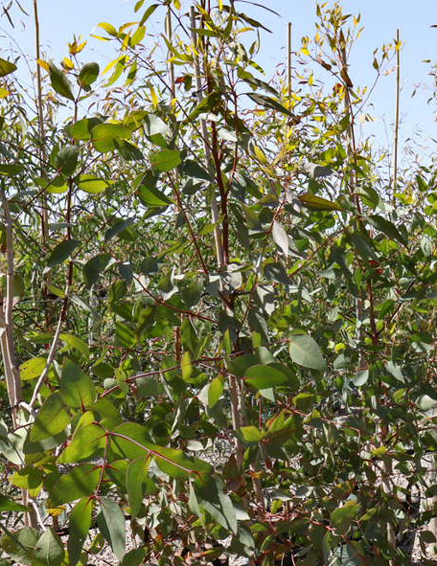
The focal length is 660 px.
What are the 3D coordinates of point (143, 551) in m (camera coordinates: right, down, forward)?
(-0.09, 0.31, 0.73)

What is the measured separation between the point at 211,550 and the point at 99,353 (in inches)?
35.7

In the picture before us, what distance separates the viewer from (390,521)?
127cm

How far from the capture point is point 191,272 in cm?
98

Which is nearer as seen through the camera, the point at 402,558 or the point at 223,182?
the point at 223,182

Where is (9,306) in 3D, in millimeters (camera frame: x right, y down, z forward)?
(-313, 37, 993)

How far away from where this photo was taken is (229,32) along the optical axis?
3.59 feet

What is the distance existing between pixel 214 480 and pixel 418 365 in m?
0.92

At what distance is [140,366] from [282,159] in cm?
85

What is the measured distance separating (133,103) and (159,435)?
2.55 feet

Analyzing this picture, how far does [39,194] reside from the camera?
904 millimetres

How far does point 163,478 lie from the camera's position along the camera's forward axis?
156cm

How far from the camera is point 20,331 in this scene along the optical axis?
4.48 ft

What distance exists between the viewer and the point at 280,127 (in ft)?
5.64

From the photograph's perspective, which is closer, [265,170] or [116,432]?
[116,432]

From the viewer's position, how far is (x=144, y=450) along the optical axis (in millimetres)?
590

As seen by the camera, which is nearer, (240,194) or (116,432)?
(116,432)

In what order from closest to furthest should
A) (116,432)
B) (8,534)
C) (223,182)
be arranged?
(116,432), (8,534), (223,182)

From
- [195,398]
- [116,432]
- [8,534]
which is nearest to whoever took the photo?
[116,432]

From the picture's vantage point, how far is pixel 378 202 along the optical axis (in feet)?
3.42

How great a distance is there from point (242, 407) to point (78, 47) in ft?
2.33

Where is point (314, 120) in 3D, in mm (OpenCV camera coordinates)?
(223, -373, 1564)

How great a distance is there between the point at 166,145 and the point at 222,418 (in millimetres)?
382
